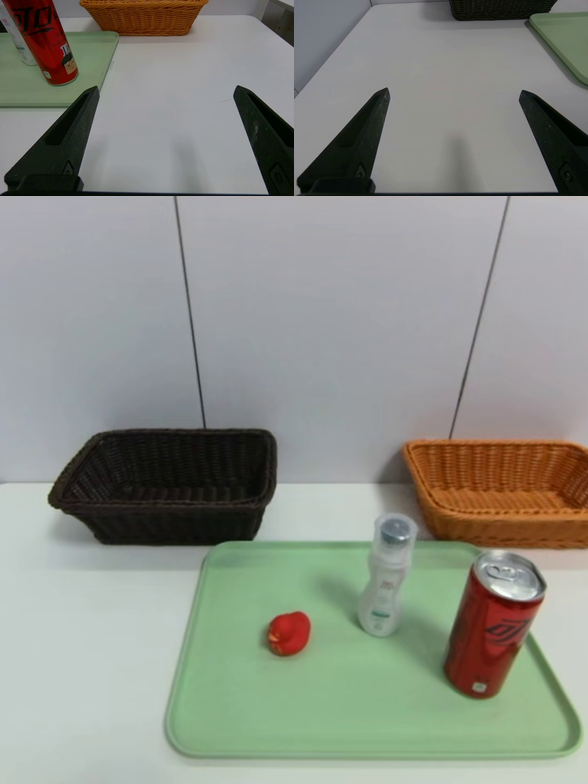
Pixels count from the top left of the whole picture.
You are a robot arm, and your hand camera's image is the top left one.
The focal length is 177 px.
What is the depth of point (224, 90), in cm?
28.6
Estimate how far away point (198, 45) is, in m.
0.407
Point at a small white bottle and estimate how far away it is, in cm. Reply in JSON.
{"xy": [15, 41], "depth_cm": 31.9}
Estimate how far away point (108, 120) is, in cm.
24.6
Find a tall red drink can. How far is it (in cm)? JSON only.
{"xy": [44, 41], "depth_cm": 24.7}
